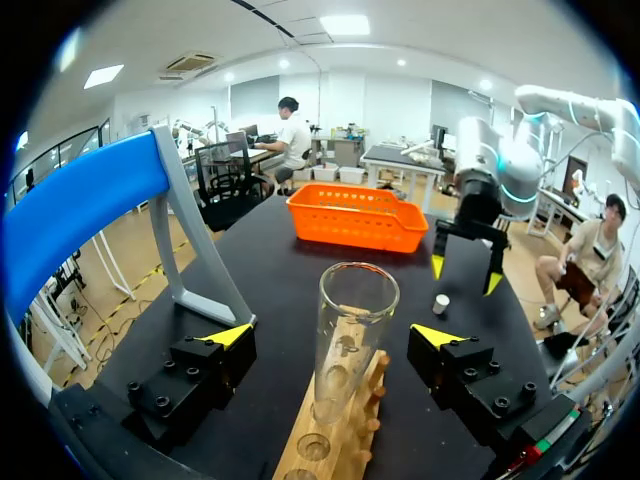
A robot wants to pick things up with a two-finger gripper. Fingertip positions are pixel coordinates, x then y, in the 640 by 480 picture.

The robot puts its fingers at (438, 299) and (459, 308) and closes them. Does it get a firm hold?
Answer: No

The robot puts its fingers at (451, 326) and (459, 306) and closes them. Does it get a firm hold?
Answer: No

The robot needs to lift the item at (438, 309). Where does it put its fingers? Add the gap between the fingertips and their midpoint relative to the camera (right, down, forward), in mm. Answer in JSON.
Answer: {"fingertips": [[427, 302], [449, 314]], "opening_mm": 42, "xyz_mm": [172, 93, 297]}

